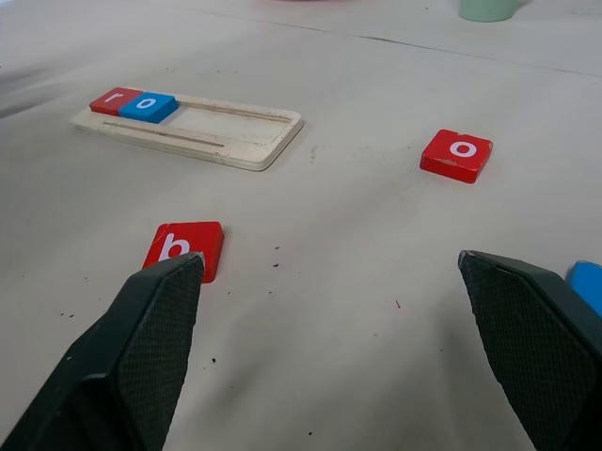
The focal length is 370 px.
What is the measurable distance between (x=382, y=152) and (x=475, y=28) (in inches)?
8.38

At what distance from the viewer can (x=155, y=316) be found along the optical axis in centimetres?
6.9

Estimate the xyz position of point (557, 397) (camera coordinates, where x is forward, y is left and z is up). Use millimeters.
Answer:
(65, -46, -31)

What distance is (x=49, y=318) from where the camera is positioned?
0.515 ft

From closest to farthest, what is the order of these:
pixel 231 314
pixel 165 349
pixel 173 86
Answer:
1. pixel 165 349
2. pixel 231 314
3. pixel 173 86

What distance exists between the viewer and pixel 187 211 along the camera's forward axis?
194mm

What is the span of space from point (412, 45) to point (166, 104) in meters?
0.211

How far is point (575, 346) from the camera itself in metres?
0.061

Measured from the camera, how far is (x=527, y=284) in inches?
2.90

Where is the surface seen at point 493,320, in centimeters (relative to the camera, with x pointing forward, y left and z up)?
(8.6, -4.6, -2.2)

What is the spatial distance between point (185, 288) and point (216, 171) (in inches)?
5.49

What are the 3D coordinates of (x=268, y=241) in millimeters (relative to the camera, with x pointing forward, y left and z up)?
(174, 13, -8)

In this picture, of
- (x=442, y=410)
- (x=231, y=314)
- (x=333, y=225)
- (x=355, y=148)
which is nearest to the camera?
(x=442, y=410)

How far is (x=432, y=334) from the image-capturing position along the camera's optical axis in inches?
5.16

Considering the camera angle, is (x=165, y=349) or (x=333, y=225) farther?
(x=333, y=225)

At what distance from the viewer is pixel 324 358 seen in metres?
0.131

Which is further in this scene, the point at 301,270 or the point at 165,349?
the point at 301,270

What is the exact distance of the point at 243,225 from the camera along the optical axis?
18.4 cm

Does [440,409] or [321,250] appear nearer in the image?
[440,409]

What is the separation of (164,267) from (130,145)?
0.628 feet

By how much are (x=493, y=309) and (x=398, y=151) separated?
0.140 meters

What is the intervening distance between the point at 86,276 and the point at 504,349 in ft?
0.557

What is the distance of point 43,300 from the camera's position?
0.539 ft
